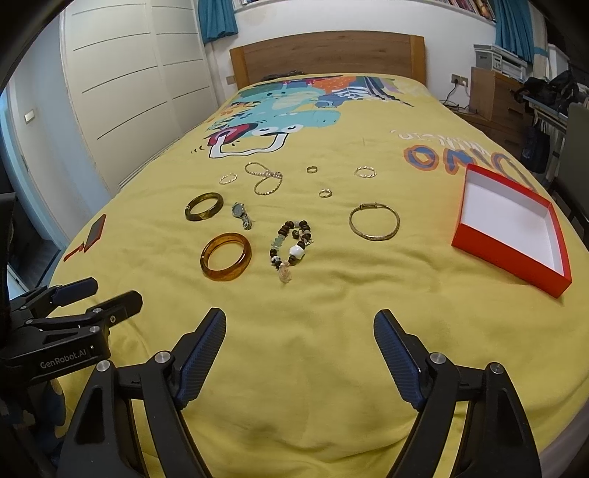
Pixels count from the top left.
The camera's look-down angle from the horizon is 44°.
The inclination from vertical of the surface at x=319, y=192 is 90°.
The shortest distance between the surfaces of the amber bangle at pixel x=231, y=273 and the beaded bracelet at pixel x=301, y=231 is 0.03 m.
